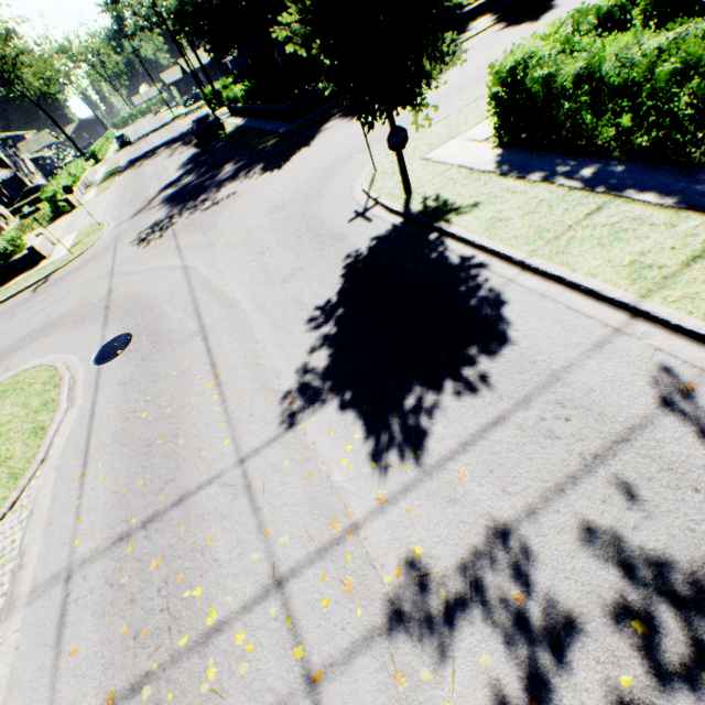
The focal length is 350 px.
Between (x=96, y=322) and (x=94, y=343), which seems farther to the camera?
(x=96, y=322)

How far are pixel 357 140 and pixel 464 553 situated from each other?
48.7ft

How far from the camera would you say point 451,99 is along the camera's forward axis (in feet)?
43.8

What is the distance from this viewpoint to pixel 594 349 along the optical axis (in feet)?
14.4

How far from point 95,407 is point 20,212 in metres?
51.4

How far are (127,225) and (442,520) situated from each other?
20729 mm

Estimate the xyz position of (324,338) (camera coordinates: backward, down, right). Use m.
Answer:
(-6.34, -0.25, -0.51)

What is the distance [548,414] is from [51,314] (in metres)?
15.7

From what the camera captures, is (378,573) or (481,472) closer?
(378,573)

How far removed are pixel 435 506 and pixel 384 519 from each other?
573mm

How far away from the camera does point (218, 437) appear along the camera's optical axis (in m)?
5.58

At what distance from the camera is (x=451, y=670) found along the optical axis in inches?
114

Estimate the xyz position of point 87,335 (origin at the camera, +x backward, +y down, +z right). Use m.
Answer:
(-10.18, -0.49, -7.65)

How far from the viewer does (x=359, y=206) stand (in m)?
9.63

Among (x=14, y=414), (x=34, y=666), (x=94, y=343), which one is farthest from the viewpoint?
(x=94, y=343)

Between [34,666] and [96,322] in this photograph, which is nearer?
[34,666]

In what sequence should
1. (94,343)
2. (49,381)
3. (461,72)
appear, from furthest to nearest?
1. (461,72)
2. (94,343)
3. (49,381)

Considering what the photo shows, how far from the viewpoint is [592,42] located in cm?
682

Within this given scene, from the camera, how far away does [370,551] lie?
370 centimetres

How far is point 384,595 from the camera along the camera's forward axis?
340 cm

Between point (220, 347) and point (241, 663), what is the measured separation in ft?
17.3

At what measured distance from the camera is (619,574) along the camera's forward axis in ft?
9.60

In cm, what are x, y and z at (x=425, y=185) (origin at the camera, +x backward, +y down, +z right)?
(-889, -421, 185)
